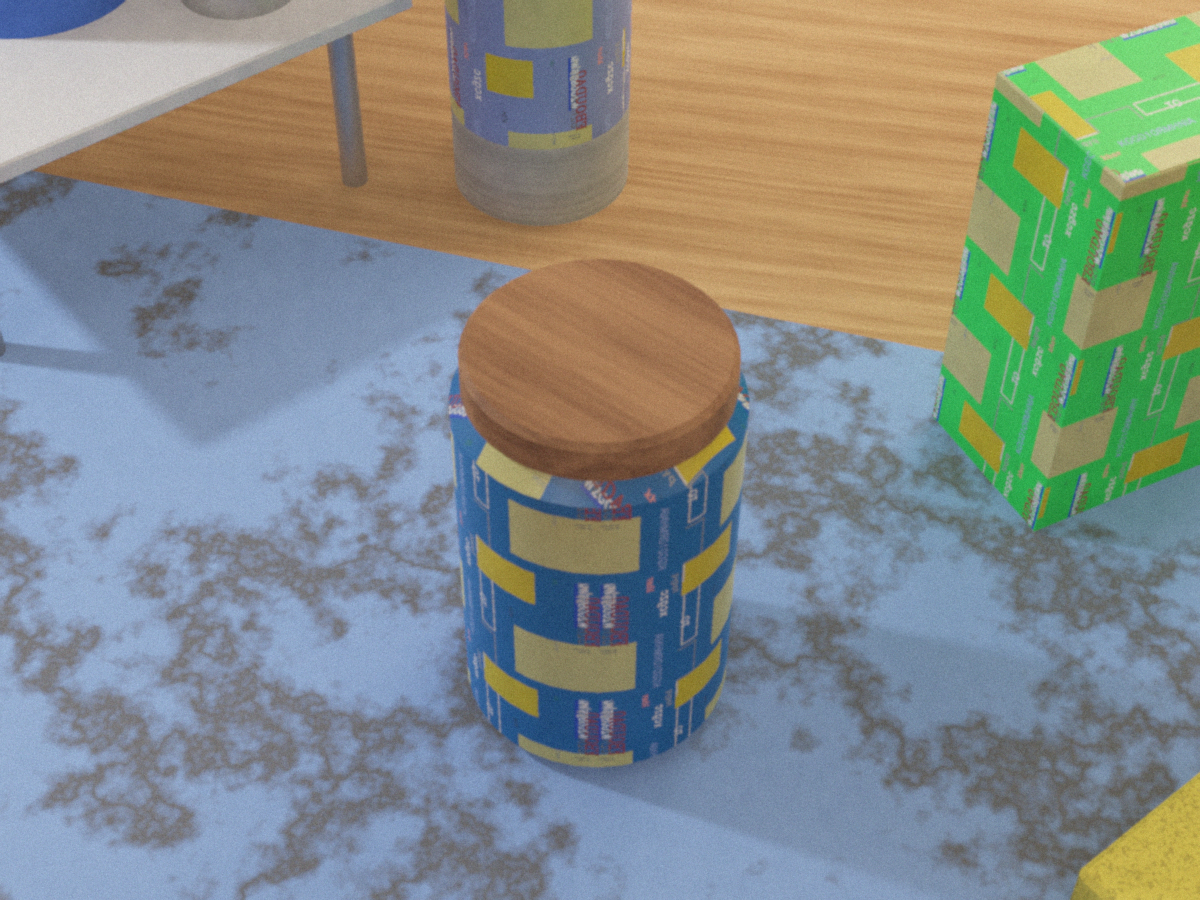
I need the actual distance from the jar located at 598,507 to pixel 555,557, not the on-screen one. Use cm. About 2.6 cm
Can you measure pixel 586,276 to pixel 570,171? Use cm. About 24.2 cm
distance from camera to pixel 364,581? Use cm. About 65.6 cm
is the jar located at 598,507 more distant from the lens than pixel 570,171 No
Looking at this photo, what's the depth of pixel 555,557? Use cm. About 52.5 cm
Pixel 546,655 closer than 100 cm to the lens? Yes
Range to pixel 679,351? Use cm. About 52.2 cm
